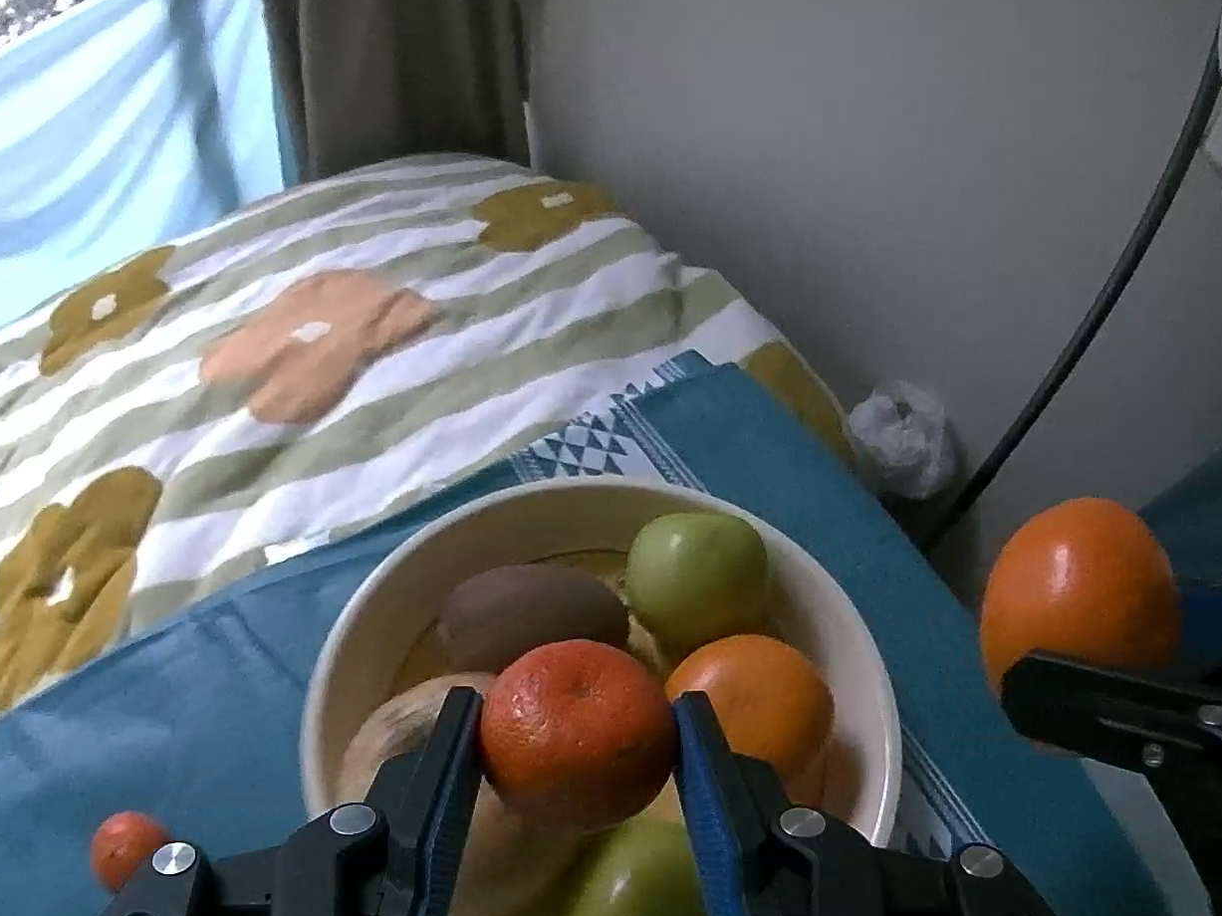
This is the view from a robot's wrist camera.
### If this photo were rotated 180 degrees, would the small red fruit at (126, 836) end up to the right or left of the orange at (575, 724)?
Right

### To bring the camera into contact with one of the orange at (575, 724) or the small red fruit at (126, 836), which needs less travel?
The orange

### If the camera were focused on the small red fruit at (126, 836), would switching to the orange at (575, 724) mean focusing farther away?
No

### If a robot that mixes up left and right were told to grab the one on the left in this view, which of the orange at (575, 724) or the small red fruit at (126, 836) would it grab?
The orange

